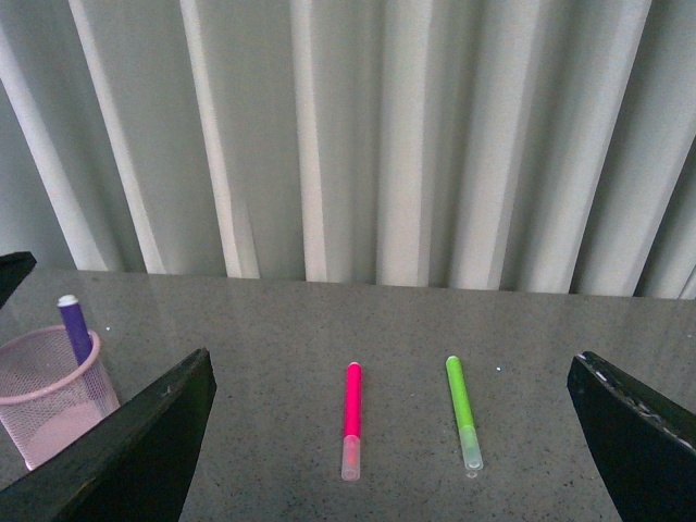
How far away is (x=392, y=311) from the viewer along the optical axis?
0.592 m

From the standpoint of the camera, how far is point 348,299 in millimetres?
618

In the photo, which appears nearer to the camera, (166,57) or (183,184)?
(166,57)

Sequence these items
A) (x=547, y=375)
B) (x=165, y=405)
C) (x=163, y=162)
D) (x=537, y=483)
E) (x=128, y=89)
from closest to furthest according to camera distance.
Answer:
1. (x=165, y=405)
2. (x=537, y=483)
3. (x=547, y=375)
4. (x=128, y=89)
5. (x=163, y=162)

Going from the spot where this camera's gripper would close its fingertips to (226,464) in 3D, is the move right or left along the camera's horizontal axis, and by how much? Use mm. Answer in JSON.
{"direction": "left", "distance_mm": 116}

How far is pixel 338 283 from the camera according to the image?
65.9 centimetres

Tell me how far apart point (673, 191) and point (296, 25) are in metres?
0.516

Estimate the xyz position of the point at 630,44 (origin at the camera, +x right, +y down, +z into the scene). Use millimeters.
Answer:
(296, -234, 451)

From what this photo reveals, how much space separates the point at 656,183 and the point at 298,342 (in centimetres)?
48.1

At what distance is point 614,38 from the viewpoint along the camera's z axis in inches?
17.80

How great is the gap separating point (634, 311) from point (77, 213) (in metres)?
0.801

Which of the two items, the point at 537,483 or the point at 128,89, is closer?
the point at 537,483

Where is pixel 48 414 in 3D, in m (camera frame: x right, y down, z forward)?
(-0.232, 0.115, 0.331)

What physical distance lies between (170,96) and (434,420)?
0.511 m

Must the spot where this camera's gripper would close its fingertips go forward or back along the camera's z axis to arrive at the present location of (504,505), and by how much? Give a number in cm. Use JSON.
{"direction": "forward", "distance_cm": 24.6}

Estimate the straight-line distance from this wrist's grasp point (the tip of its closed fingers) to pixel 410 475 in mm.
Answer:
317

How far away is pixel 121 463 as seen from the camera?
6.8 cm

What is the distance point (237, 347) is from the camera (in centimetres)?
52.6

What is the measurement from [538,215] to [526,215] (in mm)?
19

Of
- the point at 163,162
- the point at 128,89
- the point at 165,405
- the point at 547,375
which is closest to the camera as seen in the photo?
the point at 165,405

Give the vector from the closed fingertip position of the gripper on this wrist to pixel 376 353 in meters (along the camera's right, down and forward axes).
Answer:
(0.026, 0.081, 0.411)

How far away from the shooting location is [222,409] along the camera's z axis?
0.438m

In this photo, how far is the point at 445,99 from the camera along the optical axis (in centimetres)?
53.6

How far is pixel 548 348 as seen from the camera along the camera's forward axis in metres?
0.519

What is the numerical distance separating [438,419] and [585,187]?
1.124ft

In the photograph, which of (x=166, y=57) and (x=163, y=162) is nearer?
(x=166, y=57)

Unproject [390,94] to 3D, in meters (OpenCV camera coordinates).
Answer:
(0.052, -0.209, 0.525)
